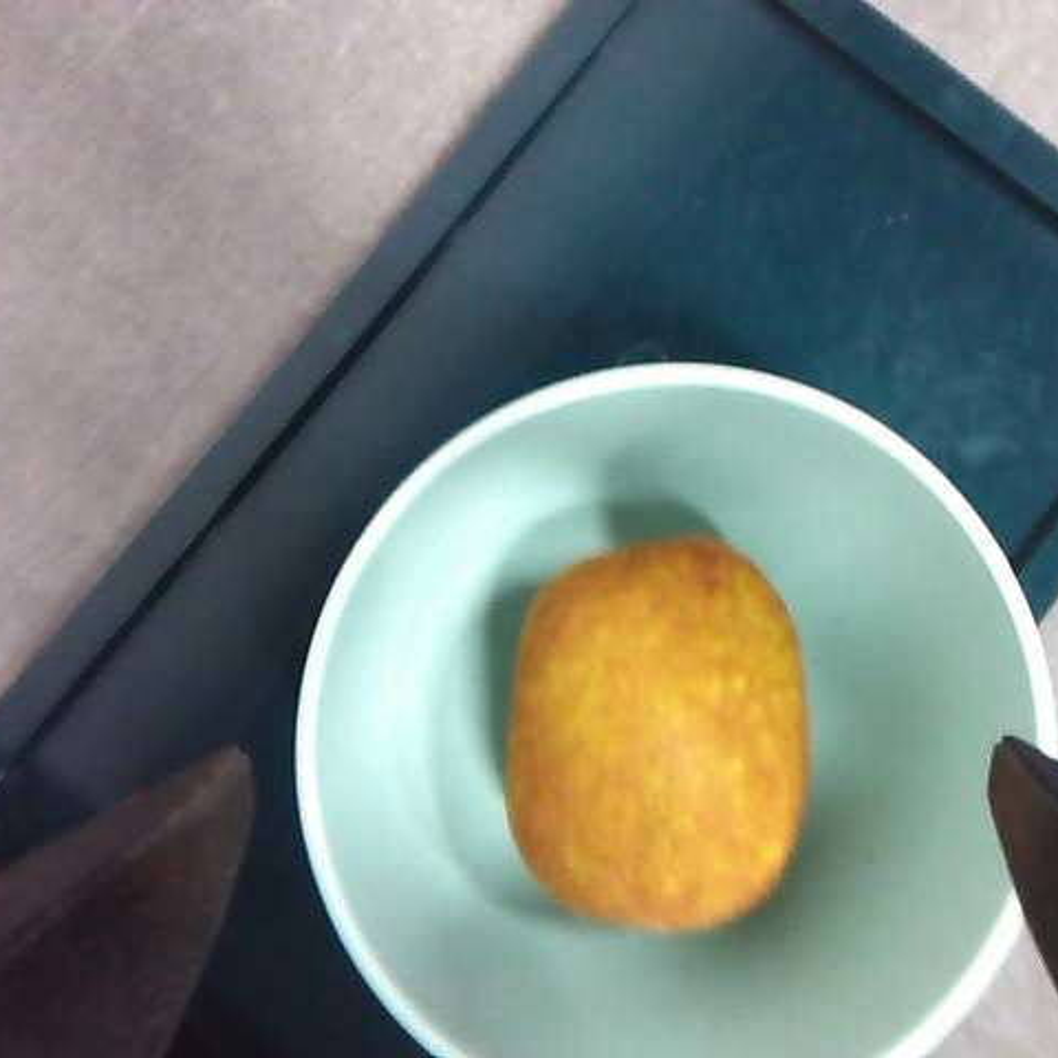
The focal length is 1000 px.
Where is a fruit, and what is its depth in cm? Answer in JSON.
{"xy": [660, 737], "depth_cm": 17.1}
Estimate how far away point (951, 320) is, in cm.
22.6
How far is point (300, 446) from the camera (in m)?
0.223
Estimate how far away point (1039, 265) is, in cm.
22.7
